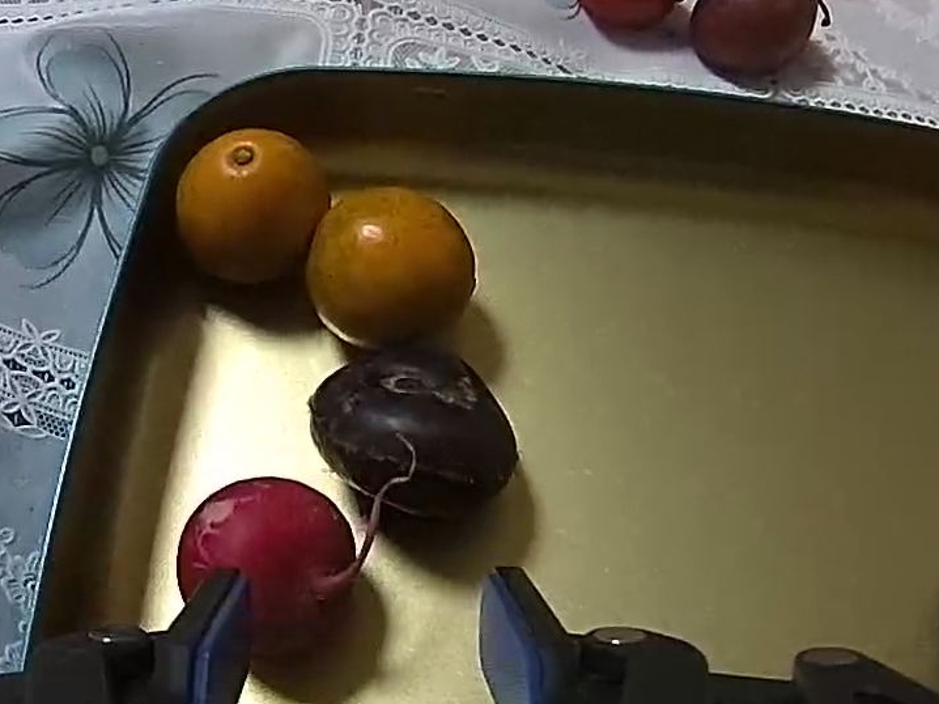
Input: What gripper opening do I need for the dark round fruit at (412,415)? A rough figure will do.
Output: 0.04 m.
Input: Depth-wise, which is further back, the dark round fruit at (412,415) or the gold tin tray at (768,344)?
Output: The gold tin tray.
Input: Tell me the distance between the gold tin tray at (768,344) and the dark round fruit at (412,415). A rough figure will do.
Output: 0.11 m.
